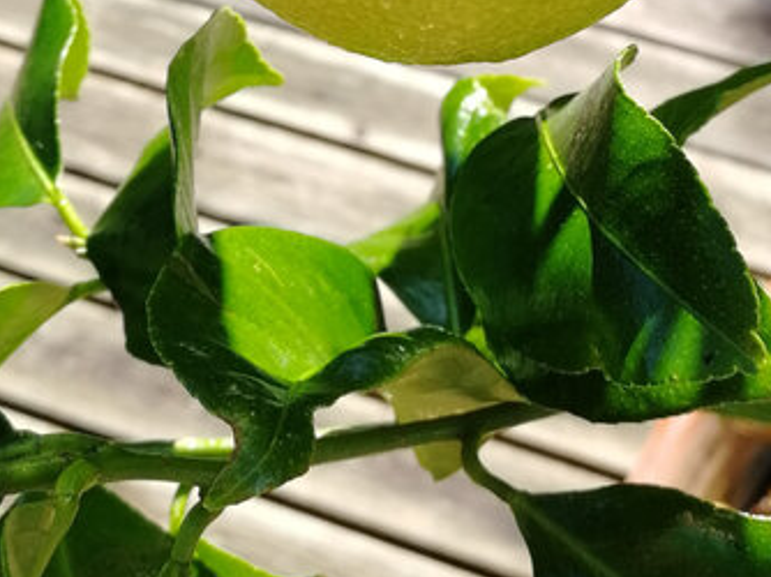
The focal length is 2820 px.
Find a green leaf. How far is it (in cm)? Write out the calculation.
Location: (610, 266)
Edges: (490, 137), (730, 395)
Apparent size = sqrt((730 - 490)^2 + (395 - 137)^2) = 352 px
Physical size ≈ 4.6 cm
Depth = focal length * physical size / apparent size = 2820 * 4.6 / 352 = 36.9 cm
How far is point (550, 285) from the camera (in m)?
0.38
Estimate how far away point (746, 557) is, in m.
0.40
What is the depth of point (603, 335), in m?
0.36
